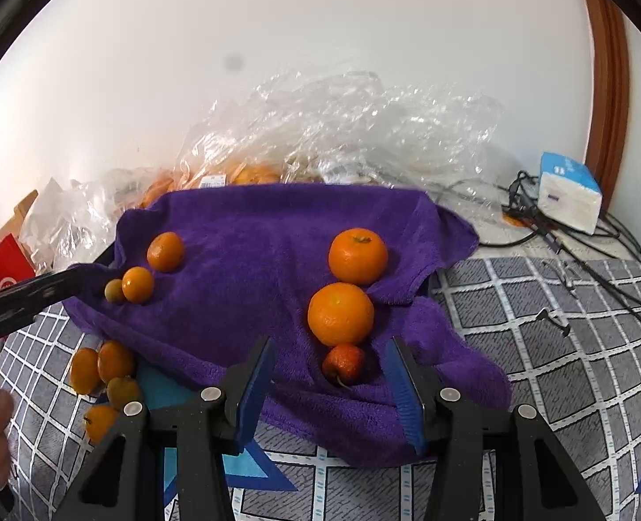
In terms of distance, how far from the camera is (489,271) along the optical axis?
18.9cm

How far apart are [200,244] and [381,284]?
0.638 feet

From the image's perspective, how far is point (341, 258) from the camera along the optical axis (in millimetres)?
185

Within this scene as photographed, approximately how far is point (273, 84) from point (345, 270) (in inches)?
12.99

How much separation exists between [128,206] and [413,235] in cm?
36.7

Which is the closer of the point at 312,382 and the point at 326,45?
the point at 312,382

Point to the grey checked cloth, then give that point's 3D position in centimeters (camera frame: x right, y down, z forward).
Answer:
(546, 370), at (14.0, 6.7, 11.5)

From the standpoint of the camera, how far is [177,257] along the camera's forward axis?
0.237 meters

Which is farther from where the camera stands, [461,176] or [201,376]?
[461,176]

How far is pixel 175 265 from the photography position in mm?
238

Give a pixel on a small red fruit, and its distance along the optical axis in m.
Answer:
(344, 363), 0.130 m

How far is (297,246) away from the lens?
0.244 meters

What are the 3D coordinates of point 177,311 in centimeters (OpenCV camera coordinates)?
(-11.8, 4.0, 19.9)

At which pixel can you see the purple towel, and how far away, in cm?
(259, 246), 25.2 cm

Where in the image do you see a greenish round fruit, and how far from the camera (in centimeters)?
(114, 290), 20.4 centimeters

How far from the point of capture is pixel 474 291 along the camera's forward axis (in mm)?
180

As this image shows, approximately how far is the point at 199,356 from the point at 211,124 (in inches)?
12.86

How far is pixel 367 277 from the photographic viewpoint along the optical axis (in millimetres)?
183

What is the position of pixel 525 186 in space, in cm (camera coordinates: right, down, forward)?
(30.9, -11.8, 31.6)

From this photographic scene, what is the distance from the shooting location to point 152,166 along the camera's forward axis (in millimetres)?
450
